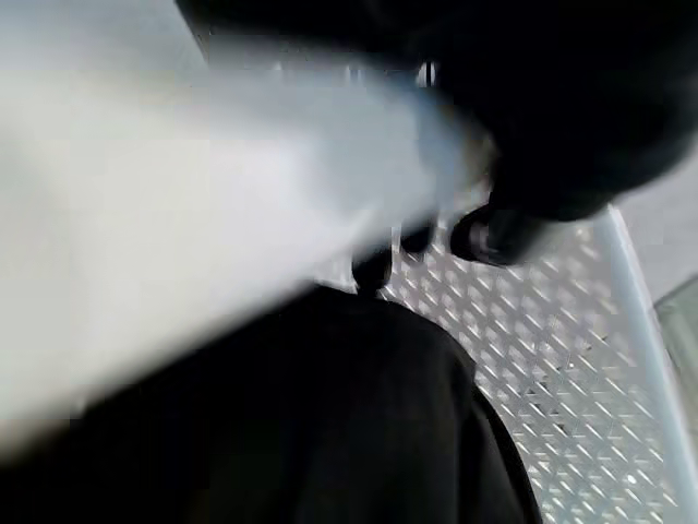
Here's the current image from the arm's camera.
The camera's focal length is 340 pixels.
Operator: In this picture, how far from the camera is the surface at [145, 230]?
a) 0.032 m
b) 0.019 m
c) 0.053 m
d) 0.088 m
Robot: d)
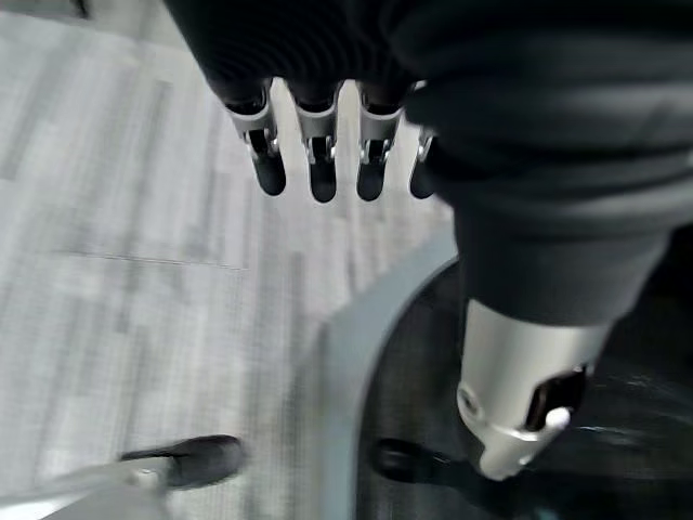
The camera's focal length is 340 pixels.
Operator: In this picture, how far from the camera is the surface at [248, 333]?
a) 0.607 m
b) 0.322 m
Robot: a)
